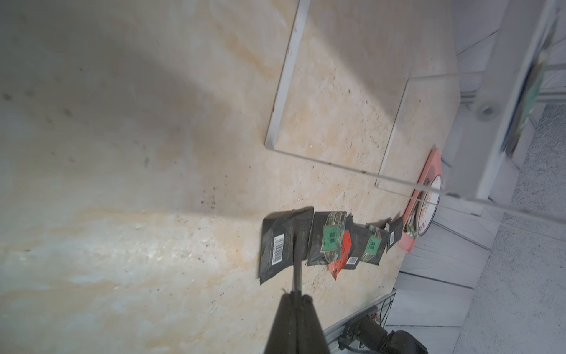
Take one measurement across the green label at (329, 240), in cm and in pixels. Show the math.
Actual size ≈ 3.7 cm
Endpoints: (329, 250), (330, 225)
Apparent size = √((330 − 329)² + (250 − 225)²) = 25 px
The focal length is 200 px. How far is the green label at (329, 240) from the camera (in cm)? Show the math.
Distance from the camera = focal length × actual size / apparent size = 200 × 3.7 / 25 = 29.6 cm
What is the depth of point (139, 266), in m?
0.152
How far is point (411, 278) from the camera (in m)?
0.750
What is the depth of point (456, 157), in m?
0.096
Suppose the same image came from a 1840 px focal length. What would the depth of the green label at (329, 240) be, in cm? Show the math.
Distance from the camera = focal length × actual size / apparent size = 1840 × 3.7 / 25 = 272.3 cm
